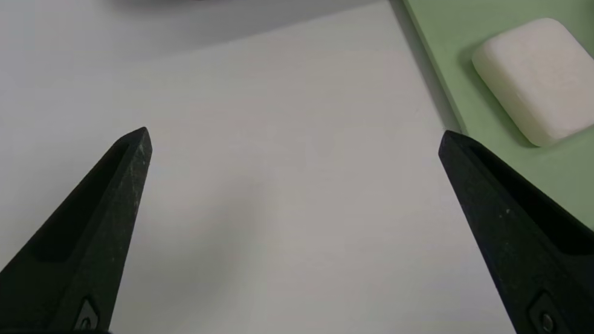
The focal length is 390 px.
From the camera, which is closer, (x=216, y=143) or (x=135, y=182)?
(x=135, y=182)

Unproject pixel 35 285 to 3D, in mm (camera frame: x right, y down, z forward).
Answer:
(-46, 21, 66)

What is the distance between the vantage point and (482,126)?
29.5 centimetres

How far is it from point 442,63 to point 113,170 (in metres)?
0.282

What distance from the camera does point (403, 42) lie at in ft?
1.055

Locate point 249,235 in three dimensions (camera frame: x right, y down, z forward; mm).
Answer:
(-34, 49, 276)

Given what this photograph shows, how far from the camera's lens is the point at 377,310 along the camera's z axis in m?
0.258

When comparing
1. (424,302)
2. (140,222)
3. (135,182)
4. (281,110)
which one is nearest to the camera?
(135,182)

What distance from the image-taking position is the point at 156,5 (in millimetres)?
345

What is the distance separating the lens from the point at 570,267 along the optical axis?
0.077 m

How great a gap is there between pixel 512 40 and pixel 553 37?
0.028 meters

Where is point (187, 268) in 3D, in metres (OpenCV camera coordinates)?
(-0.077, 0.071, 0.270)

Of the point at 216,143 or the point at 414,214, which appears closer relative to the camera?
the point at 414,214

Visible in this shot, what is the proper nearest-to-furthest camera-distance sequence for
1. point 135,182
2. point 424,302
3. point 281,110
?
point 135,182
point 424,302
point 281,110

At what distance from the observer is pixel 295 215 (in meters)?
0.279

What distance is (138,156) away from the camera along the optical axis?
107 millimetres

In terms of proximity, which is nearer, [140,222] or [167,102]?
[140,222]

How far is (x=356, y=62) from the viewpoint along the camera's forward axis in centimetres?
31.7

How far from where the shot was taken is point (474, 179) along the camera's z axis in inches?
4.22

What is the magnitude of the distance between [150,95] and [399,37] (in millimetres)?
212

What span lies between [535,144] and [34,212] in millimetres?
371

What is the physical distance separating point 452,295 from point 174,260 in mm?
187

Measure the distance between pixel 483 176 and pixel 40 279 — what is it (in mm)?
102
